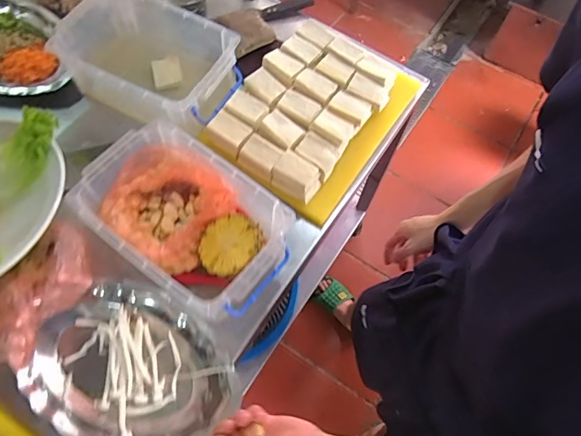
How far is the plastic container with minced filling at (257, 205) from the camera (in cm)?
73.4
